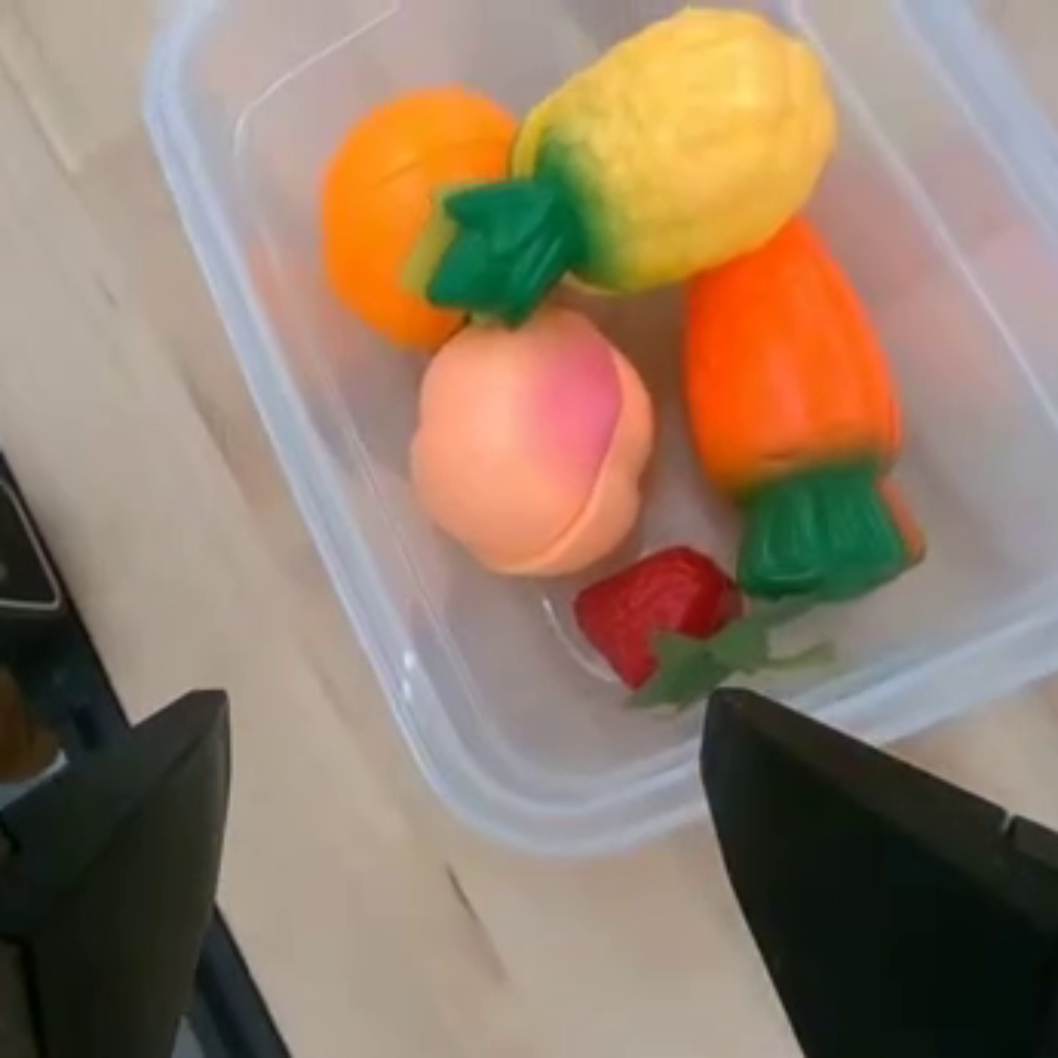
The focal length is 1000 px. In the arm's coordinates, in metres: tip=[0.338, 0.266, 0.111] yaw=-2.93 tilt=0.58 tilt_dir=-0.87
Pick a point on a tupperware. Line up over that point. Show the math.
Tupperware: pixel (259, 351)
Where the gripper would land: (597, 715)
Error right in the picture ≈ -0.051 m
Error up in the picture ≈ 0.065 m
Picture right, in the arm's axes = (cos(yaw), sin(yaw)) = (cos(-2.93), sin(-2.93)) = (-0.978, -0.210)
Picture up, in the arm's axes = (-sin(yaw), cos(yaw)) = (0.210, -0.978)
Move = error right * picture right + error up * picture up = -0.051 * (-0.978, -0.210) + 0.065 * (0.210, -0.978) = (0.064, -0.053) m
Goal = tip + move = (0.338, 0.266) + (0.064, -0.053) = (0.402, 0.213) m
Distance to move = sqrt(0.064^2 + (-0.053)^2) = 0.083 m
Lined up to begin with (within 0.02 m)? 0.083 >= 0.02, so no
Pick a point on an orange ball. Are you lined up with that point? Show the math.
Orange ball: pixel (403, 188)
Where the gripper would land: (597, 715)
Error right in the picture ≈ -0.033 m
Error up in the picture ≈ 0.108 m
Picture right, in the arm's axes = (cos(yaw), sin(yaw)) = (cos(-2.93), sin(-2.93)) = (-0.978, -0.210)
Picture up, in the arm's axes = (-sin(yaw), cos(yaw)) = (0.210, -0.978)
Move = error right * picture right + error up * picture up = -0.033 * (-0.978, -0.210) + 0.108 * (0.210, -0.978) = (0.055, -0.099) m
Goal = tip + move = (0.338, 0.266) + (0.055, -0.099) = (0.393, 0.167) m
Distance to move = sqrt(0.055^2 + (-0.099)^2) = 0.113 m
Lined up (within 0.02 m)? 0.113 >= 0.02, so no
